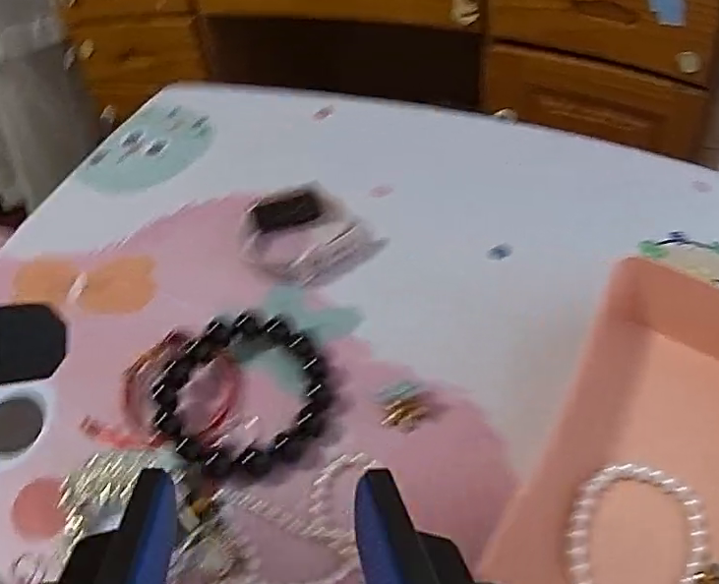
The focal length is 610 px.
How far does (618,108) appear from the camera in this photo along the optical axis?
798mm

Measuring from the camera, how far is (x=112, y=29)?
1021 mm

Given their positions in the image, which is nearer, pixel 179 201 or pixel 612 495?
pixel 612 495

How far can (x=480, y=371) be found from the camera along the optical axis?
11.37 inches

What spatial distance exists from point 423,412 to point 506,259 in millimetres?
114

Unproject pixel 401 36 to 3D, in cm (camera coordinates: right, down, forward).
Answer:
(8.0, -41.5, 92.3)

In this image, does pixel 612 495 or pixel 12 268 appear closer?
pixel 612 495

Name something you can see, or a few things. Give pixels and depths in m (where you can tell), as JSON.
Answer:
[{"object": "peach tray", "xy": [715, 330], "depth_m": 0.274}, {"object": "pearl necklace", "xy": [263, 566]}, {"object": "pearl bracelet", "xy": [636, 552]}, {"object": "black bead bracelet", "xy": [248, 394]}]

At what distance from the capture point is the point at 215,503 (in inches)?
9.67

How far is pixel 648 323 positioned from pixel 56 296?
34.8 cm

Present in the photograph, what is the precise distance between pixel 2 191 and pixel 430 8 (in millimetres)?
1194

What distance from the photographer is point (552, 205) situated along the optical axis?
0.37 metres

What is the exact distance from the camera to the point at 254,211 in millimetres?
351

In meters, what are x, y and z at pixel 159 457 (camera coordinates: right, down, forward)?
(-0.092, 0.078, 0.263)

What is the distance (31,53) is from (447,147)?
1.09 m

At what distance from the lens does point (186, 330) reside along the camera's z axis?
0.32 metres

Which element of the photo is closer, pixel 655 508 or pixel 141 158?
pixel 655 508

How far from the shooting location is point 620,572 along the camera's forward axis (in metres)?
0.21
